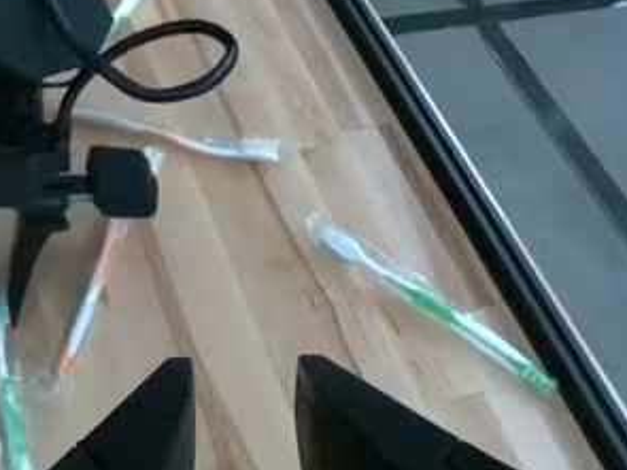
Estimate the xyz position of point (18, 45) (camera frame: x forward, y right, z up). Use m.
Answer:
(0.298, -0.132, 0.085)

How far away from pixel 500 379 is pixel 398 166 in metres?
0.180

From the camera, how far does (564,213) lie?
5.885ft

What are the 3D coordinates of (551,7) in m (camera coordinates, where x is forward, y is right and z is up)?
(2.246, 0.689, 0.671)

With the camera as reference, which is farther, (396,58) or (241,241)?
(396,58)

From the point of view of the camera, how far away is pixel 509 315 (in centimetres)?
51.8

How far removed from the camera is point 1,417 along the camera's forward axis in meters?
0.378

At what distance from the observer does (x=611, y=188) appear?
6.191ft

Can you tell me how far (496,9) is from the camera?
7.126 ft

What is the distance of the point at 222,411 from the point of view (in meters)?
0.420

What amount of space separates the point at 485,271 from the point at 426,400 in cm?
11.9

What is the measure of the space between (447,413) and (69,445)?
9.50 inches

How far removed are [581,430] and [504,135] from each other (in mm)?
1482

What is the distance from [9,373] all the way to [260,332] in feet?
0.531

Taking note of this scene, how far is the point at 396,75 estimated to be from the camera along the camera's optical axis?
0.608 metres

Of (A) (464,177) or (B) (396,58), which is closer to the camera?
(A) (464,177)

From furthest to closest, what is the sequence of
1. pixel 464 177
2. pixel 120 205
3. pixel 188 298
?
pixel 464 177 → pixel 188 298 → pixel 120 205

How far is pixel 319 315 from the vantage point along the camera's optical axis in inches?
18.77

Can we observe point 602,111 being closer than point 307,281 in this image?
No

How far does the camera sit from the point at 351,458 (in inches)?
3.44

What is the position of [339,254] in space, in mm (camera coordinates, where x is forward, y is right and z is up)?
(507, 16, -14)

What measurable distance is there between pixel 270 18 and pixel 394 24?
1458 mm

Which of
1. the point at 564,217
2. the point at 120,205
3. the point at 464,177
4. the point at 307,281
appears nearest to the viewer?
the point at 120,205
